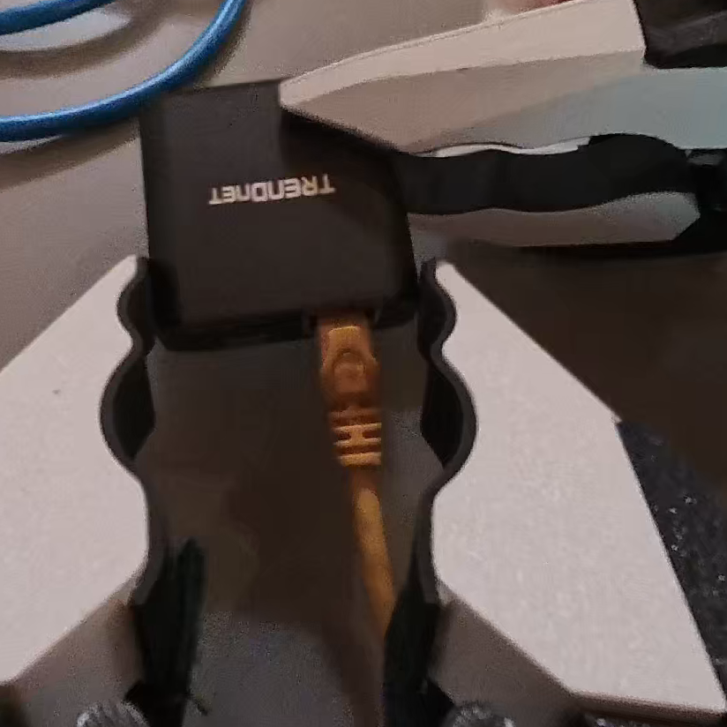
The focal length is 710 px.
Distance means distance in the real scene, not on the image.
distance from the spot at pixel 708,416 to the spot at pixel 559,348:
4.3 cm
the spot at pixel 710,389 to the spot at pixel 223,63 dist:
16.2 cm
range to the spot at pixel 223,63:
19.8 cm
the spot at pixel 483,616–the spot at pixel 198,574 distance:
9.1 cm
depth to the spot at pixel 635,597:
7.5 cm
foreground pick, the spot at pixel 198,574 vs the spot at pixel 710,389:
the spot at pixel 198,574
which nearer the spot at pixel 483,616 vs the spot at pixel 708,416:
the spot at pixel 483,616
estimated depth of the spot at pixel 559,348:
19.4 cm
